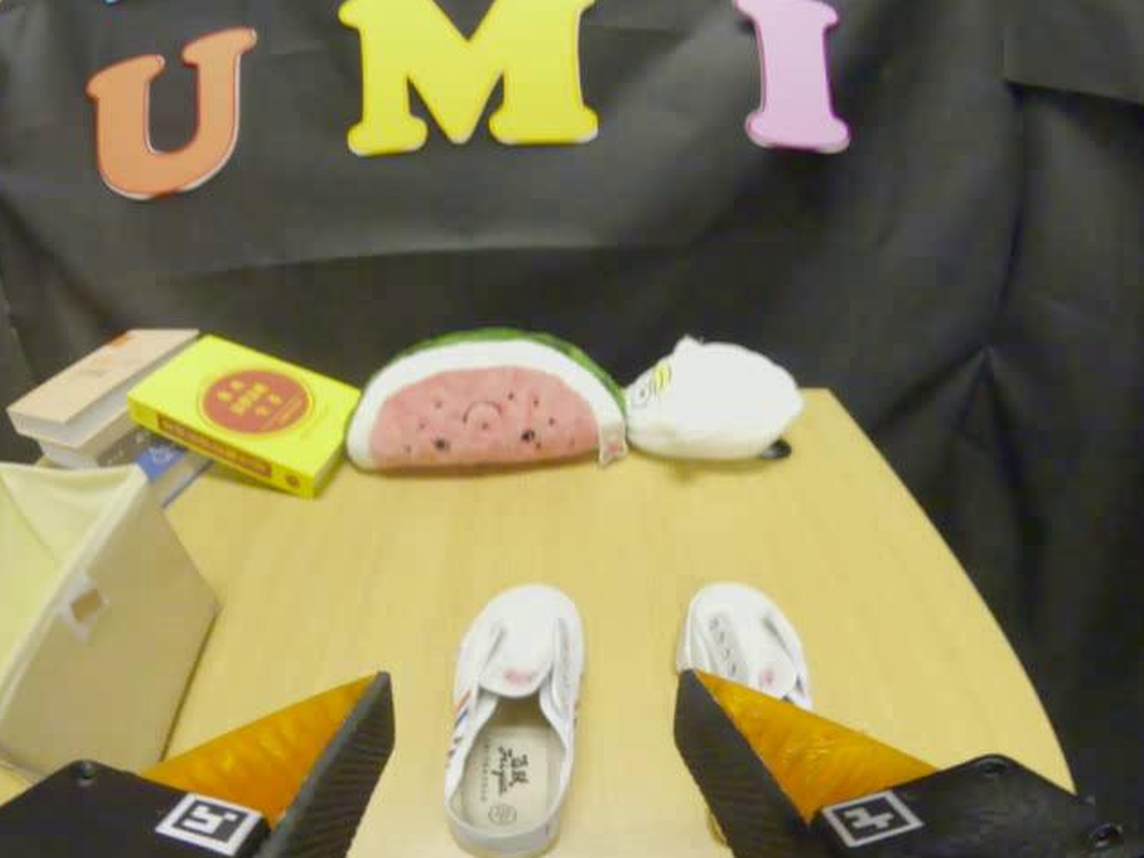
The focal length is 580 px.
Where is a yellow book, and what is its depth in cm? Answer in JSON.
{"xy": [246, 412], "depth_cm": 60.7}
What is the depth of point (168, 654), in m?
0.35
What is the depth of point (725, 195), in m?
0.74
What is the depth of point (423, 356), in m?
0.59
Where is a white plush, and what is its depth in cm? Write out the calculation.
Pixel: (712, 398)
Edge pixels: (624, 399), (803, 399)
Span in pixels = 803 - 624 = 179 px
Actual span ≈ 20.0 cm
Distance = focal length · actual span / span in pixels = 580 · 20.0 / 179 = 64.8 cm
